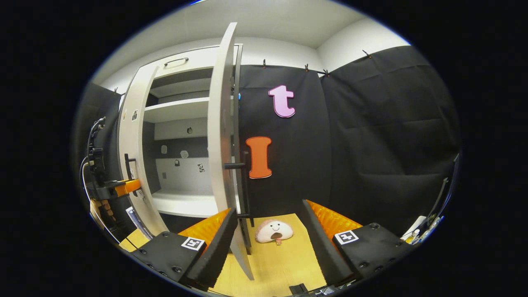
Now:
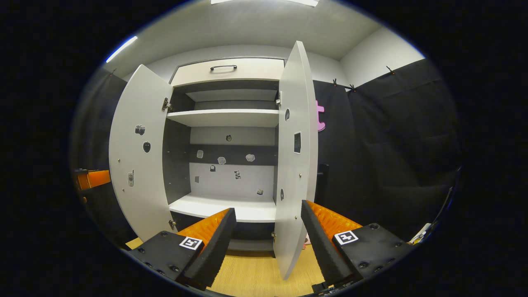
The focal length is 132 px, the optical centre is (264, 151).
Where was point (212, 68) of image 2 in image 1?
[166, 64]
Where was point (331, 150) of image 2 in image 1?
[301, 137]
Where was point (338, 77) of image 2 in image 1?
[313, 63]
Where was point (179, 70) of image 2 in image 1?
[139, 70]
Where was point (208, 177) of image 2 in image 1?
[174, 172]
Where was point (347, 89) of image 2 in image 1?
[320, 74]
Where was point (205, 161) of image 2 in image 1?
[169, 156]
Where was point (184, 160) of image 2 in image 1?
[150, 156]
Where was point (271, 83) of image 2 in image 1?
hidden
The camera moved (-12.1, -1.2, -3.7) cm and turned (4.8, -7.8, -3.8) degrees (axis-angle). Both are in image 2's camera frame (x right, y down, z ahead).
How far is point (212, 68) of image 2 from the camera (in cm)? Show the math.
In image 1: (166, 64)
Lens distortion: too large to triangulate
Depth by eye ≈ 45.5 cm
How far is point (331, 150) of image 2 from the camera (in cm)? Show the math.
In image 1: (301, 137)
Lens distortion: too large to triangulate
Depth by eye ≈ 100.4 cm
